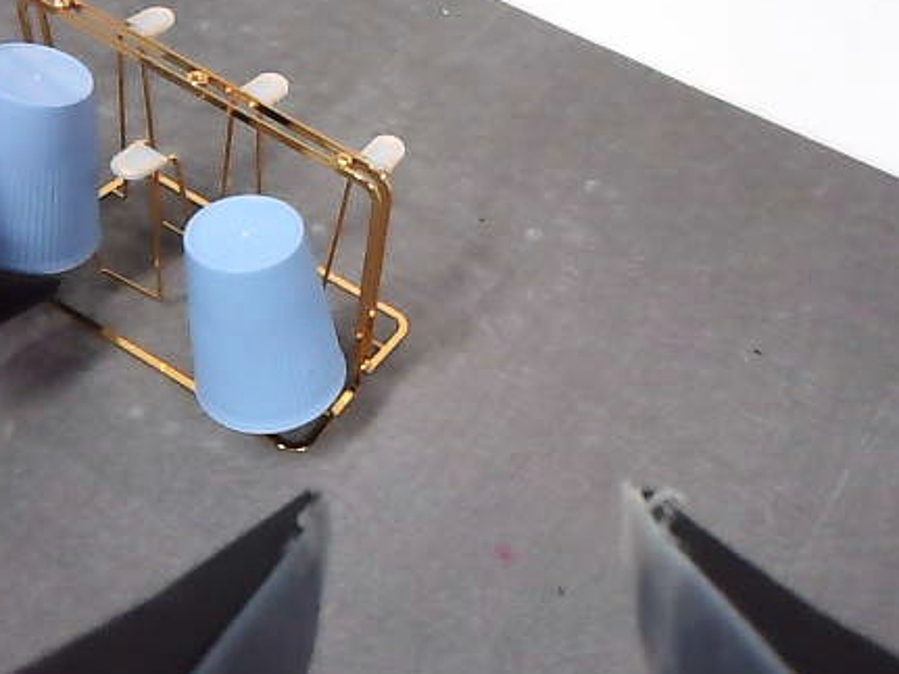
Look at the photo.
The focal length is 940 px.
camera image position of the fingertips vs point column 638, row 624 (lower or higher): Higher.
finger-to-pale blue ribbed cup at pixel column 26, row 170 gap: 41 cm.
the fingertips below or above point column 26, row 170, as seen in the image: Below.
